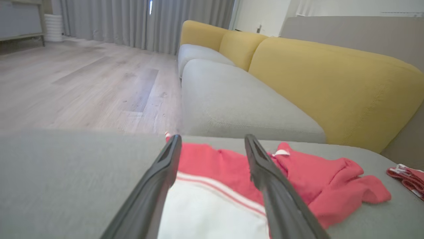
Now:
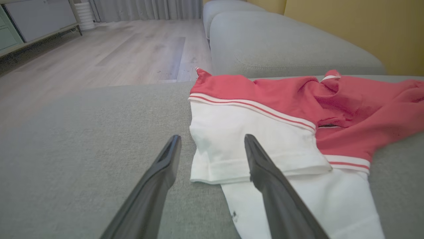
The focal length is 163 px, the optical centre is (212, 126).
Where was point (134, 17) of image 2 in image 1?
[108, 40]
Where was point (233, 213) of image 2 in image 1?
out of view
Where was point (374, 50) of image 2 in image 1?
[316, 117]
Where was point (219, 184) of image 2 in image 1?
out of view
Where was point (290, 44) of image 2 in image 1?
[252, 105]
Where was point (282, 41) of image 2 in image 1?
[246, 101]
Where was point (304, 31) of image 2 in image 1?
[263, 92]
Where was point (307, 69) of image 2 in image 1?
[265, 130]
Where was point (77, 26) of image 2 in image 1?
[40, 36]
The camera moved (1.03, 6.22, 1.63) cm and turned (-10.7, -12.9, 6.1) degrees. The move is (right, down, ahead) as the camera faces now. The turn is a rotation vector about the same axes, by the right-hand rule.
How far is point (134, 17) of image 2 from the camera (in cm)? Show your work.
Same point in image 1: (108, 40)
Lens distortion: small
With the camera's turn undone = (108, 40) rotated by (10.7, 12.9, -6.1) degrees = (136, 20)
Shift in y = 20 - 17 = 3 px, too small to triangulate
Depth ≈ 285.6 cm
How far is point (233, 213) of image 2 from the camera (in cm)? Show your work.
Same point in image 1: out of view, so can't triangulate
Depth ≈ 13.1 cm
